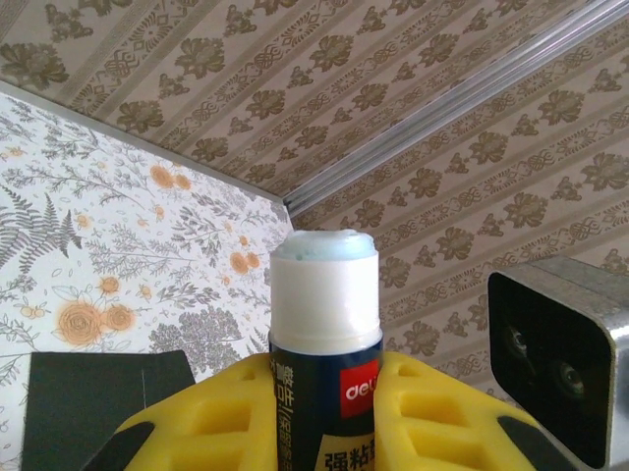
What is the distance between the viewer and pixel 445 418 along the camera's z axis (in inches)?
2.58

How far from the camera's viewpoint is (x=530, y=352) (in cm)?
11.3

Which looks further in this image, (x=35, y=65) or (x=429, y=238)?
(x=429, y=238)

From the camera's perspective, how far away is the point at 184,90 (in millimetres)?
560

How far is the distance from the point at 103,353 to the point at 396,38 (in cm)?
59.1

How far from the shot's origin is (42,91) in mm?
487

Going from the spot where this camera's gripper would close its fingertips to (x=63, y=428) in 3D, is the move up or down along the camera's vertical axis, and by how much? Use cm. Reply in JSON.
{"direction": "down", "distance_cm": 13.2}

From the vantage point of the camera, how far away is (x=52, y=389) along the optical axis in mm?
335

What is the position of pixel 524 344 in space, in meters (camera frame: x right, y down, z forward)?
(0.062, 0.033, 0.115)

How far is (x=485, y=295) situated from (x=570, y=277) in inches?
25.18

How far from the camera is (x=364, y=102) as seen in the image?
0.715 m

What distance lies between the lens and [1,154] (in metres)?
0.396

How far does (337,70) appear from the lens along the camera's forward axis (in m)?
0.621

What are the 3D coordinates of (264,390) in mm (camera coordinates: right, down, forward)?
(-10, 30, 74)

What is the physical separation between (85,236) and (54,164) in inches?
3.73

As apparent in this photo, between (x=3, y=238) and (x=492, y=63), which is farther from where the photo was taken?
(x=492, y=63)

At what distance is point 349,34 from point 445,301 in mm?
495

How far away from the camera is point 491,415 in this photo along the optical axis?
0.063 m

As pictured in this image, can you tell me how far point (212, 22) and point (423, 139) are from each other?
0.487 meters

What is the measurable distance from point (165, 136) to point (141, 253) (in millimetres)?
236

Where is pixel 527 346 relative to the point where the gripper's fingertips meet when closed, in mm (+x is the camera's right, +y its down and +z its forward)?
(61, -1, 19)

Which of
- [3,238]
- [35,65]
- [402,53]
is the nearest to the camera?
[3,238]

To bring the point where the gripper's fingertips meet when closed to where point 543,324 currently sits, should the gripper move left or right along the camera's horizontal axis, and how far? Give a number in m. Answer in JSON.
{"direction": "right", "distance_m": 0.059}

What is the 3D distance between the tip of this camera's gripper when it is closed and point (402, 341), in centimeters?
70.4

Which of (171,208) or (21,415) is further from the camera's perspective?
(171,208)

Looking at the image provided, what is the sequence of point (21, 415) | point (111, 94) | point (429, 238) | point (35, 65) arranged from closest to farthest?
point (21, 415) < point (35, 65) < point (111, 94) < point (429, 238)

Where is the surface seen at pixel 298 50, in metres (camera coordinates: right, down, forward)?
(-0.029, -0.275, 0.563)
